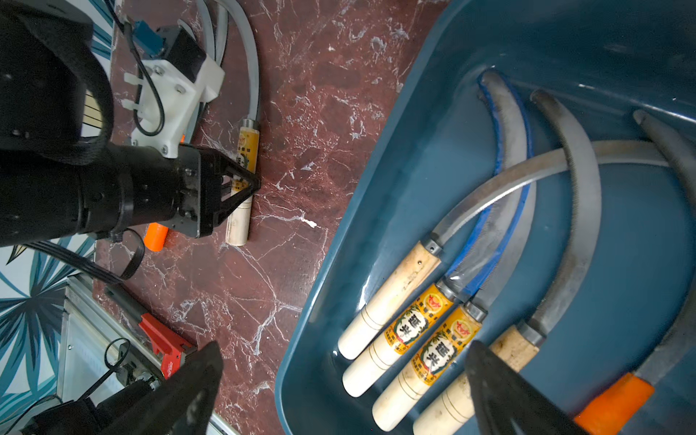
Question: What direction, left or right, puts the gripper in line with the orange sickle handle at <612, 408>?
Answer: Hmm, right.

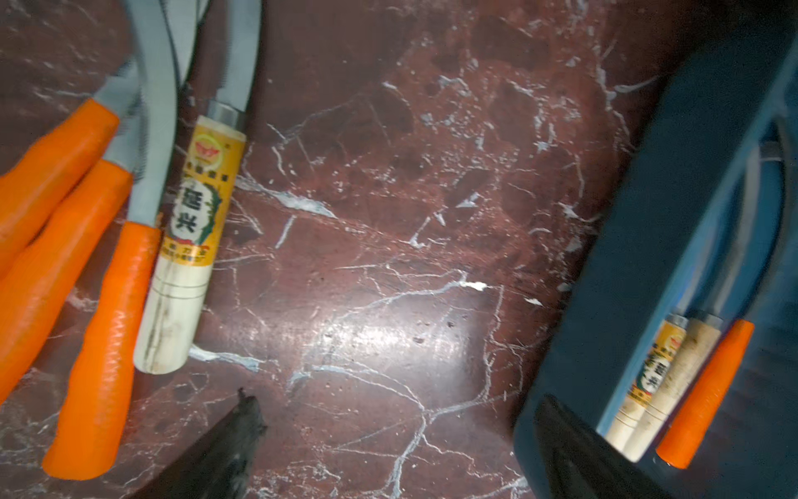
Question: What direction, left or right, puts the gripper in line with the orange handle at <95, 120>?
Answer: Hmm, left.

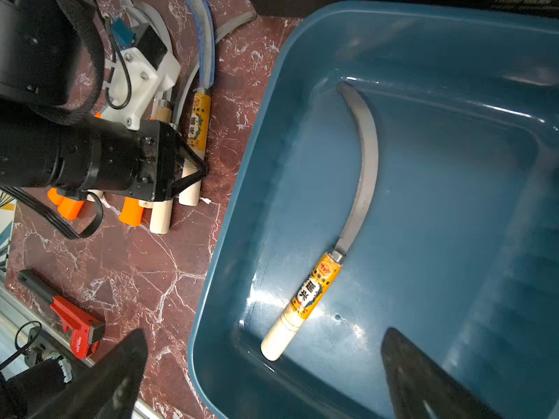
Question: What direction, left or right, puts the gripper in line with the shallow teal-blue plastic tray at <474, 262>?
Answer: Hmm, right.

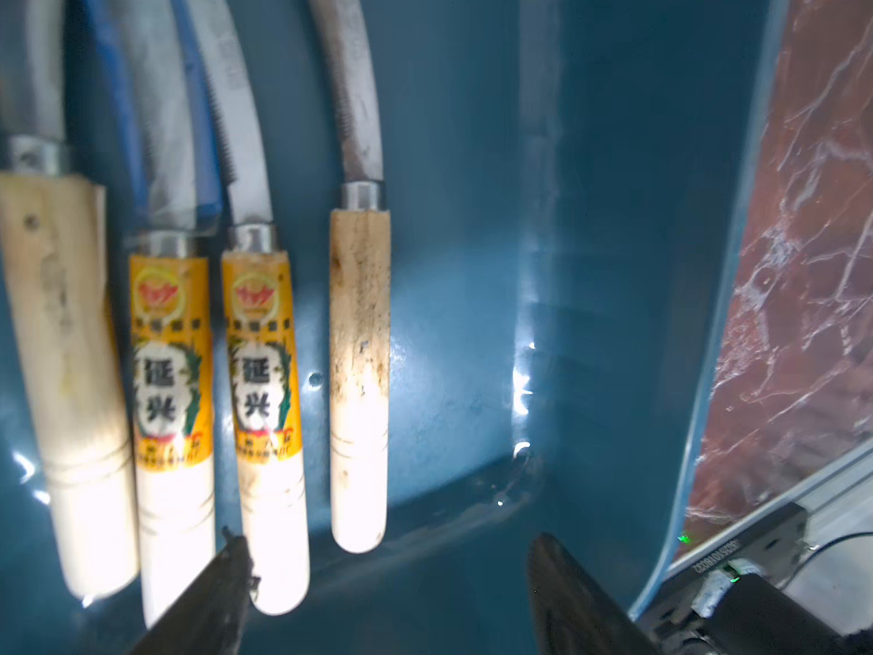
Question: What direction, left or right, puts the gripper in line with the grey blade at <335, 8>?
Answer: Hmm, left.

